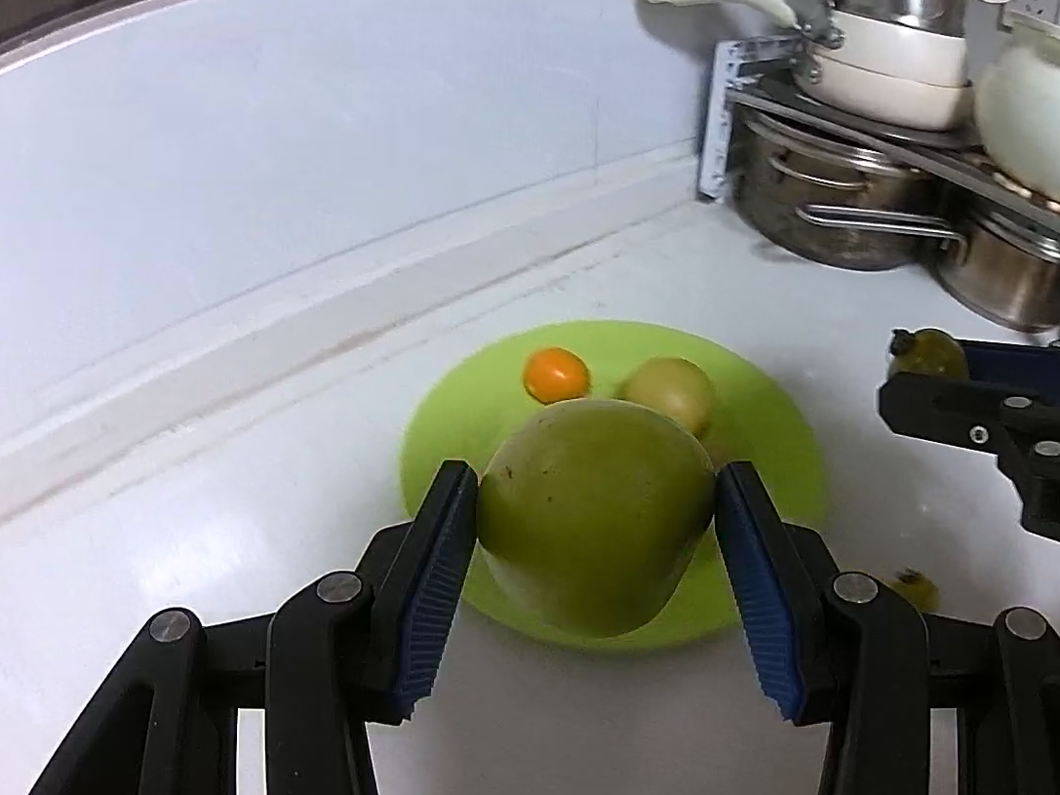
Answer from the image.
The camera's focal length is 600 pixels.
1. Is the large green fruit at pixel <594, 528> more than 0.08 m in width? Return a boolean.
false
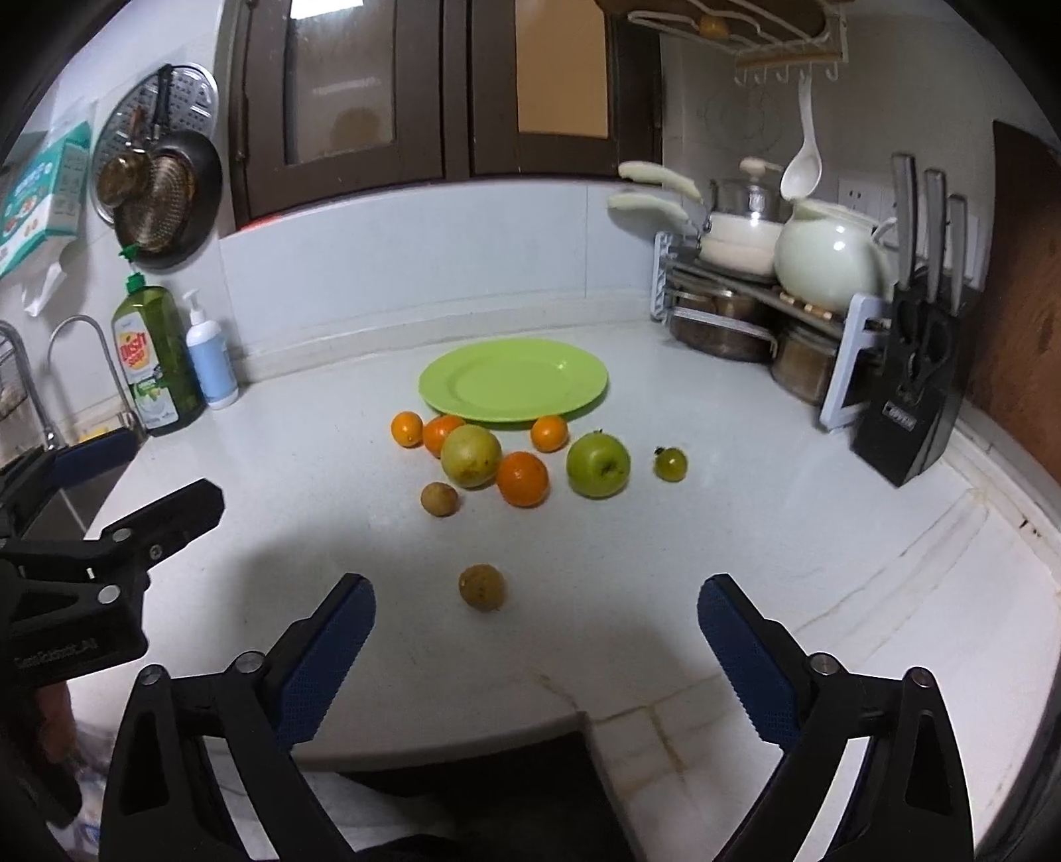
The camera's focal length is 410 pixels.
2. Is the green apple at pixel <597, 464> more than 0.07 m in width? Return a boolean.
false
